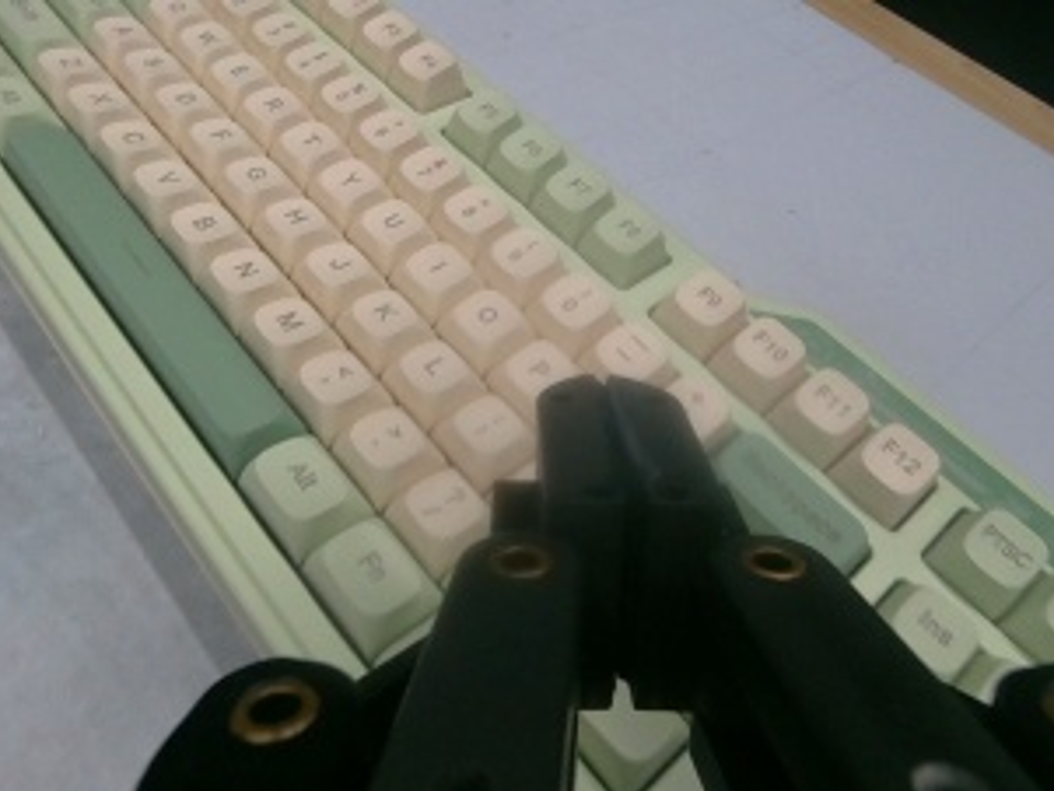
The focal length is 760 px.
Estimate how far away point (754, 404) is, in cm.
17.7
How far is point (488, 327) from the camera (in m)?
0.176
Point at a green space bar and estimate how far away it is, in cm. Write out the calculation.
Location: (225, 397)
Endpoints: (116, 313), (177, 266)
Span in pixels = √((177 − 116)² + (313 − 266)²) = 77 px
Physical span ≈ 1.7 cm
Distance from the camera = focal length × physical span ÷ span in pixels = 760 × 1.7 ÷ 77 = 16.8 cm
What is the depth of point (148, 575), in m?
0.160
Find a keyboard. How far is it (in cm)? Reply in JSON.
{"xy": [323, 257], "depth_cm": 18.1}
